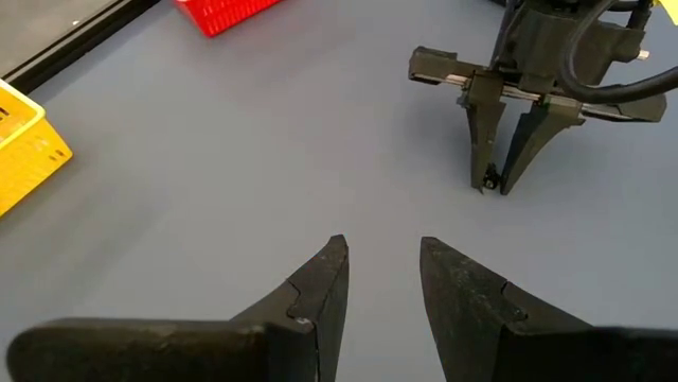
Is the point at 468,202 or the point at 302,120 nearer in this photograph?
the point at 468,202

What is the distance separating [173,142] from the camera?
324mm

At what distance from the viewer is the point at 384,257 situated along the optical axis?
274 mm

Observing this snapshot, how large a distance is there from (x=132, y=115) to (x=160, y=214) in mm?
120

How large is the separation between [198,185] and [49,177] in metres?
0.139

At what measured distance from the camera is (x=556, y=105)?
0.249 m

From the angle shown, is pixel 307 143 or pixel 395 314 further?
pixel 307 143

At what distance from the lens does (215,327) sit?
0.035 metres

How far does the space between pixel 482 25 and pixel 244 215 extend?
33.6 cm

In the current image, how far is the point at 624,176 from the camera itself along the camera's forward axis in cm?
30.2

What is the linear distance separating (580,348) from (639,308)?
0.974 ft

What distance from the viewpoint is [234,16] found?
15.06 inches

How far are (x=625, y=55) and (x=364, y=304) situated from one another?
229mm

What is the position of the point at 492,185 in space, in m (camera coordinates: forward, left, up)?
(0.294, -0.129, 0.008)

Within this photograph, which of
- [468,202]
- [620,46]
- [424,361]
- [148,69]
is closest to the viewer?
[620,46]

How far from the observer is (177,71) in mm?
365

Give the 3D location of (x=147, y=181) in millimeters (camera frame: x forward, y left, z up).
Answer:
(306, 175, 11)

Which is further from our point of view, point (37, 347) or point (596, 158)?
point (596, 158)

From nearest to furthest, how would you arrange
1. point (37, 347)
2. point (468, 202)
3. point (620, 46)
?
point (37, 347) → point (620, 46) → point (468, 202)

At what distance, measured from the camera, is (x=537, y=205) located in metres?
0.292

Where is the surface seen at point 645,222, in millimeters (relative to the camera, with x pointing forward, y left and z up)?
(284, -254, -23)

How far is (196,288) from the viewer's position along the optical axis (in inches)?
10.43

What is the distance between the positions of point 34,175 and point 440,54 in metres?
0.358
